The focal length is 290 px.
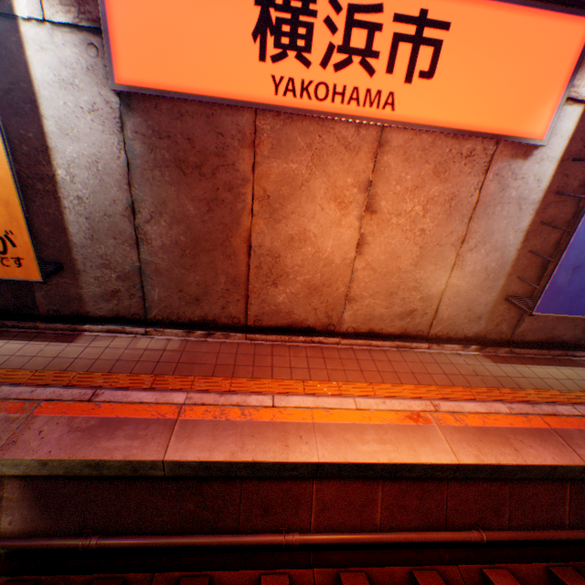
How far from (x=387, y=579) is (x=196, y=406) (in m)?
3.44

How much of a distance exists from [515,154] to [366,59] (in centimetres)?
301

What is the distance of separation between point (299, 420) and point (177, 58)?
17.9ft

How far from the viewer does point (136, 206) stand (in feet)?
16.3

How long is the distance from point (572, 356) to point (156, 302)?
31.0 ft

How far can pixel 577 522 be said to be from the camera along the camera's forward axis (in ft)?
14.9

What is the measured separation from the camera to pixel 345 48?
4094mm

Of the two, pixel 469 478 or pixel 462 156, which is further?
pixel 462 156

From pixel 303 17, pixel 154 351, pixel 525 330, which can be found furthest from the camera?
pixel 525 330

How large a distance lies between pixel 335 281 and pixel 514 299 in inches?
148

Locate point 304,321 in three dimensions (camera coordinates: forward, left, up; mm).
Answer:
(6195, -261, -610)

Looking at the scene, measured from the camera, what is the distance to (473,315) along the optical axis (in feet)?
20.9

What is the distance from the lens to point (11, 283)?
215 inches

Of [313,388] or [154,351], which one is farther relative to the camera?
[154,351]

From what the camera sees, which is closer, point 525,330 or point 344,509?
point 344,509

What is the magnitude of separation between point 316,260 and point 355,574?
467cm

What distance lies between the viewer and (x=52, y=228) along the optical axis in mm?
5055

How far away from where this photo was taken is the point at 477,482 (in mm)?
4391

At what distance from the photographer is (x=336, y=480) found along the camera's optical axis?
4176 millimetres

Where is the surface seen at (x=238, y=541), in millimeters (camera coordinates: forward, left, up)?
(3834, 713, -3265)

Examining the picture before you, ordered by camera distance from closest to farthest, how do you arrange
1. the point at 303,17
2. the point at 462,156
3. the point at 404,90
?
the point at 303,17
the point at 404,90
the point at 462,156

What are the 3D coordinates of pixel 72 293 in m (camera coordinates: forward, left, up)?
(5.60, 4.21, -0.03)

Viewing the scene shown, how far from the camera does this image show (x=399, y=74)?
4.26m
